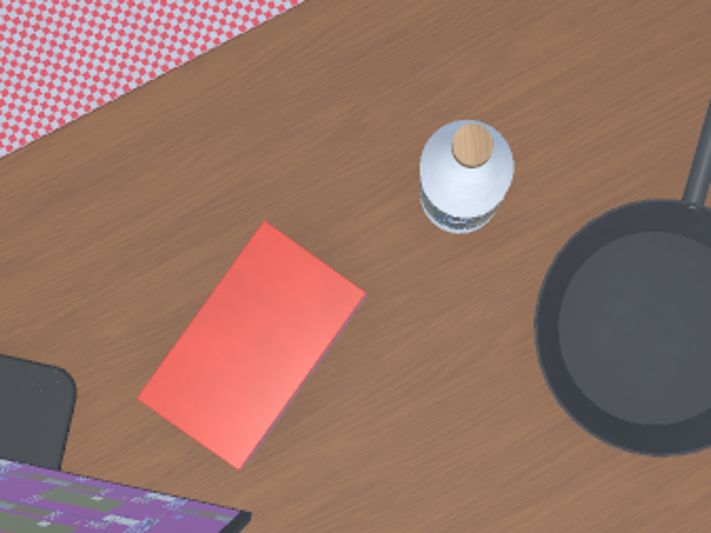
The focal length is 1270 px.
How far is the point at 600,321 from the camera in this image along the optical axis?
47.24 inches

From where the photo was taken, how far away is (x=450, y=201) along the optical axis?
1.019 metres

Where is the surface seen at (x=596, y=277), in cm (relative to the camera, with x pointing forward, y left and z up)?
(120.3, -23.0, -1.0)

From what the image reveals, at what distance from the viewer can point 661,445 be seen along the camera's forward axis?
1160 millimetres

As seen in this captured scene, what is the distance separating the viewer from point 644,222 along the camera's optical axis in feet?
3.902

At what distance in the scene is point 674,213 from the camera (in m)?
1.177

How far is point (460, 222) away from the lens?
1104mm

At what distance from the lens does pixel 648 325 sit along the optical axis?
119.7 cm

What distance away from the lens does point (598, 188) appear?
1.212 meters

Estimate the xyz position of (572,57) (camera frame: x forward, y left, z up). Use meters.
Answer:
(1.221, -0.208, 0.200)

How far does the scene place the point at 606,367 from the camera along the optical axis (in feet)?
3.927
